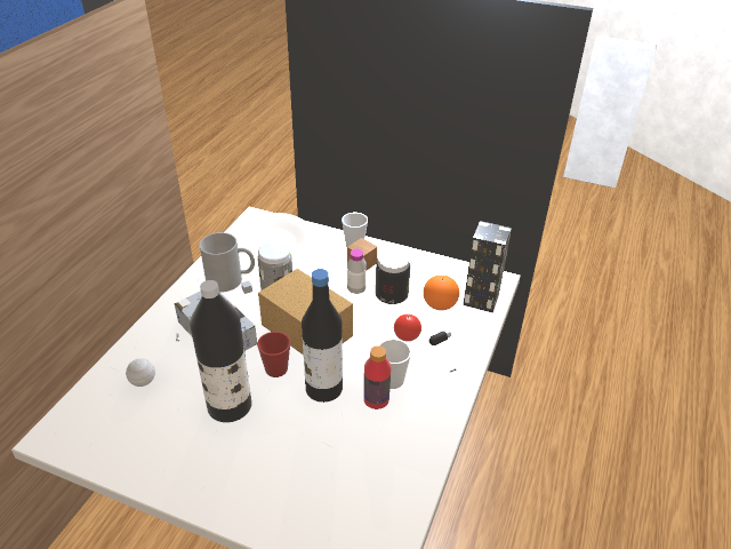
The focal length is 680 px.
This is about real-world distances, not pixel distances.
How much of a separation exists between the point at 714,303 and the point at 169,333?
2119 millimetres

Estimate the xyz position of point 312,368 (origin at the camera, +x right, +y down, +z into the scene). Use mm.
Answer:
(-102, 181, 1301)

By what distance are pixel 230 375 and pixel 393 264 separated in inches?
18.53

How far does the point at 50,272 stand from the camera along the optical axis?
157.2cm

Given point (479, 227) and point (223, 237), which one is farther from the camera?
point (223, 237)

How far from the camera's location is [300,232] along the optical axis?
178.1cm

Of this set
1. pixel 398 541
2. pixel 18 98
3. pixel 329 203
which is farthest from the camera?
pixel 329 203

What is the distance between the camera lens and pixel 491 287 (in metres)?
1.524

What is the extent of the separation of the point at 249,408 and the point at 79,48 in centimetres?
86.8

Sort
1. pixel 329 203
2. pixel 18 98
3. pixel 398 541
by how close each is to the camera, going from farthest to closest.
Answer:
pixel 329 203 > pixel 18 98 > pixel 398 541

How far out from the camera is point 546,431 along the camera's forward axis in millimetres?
2146

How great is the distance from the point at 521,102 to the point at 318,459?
1036 millimetres

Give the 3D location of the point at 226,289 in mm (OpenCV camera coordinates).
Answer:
(-330, 37, 1609)

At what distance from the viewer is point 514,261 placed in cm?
202.8

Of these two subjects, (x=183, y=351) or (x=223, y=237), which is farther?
(x=223, y=237)

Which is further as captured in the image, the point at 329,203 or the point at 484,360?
the point at 329,203

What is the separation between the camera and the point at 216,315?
116.1cm

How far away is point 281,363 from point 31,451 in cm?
48.8

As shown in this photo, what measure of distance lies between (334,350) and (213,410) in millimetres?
263

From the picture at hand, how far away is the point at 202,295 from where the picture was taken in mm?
1150

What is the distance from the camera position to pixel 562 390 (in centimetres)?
227.9

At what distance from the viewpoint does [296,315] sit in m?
1.409

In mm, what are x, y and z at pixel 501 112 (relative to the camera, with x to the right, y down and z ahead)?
(356, -422, 1765)
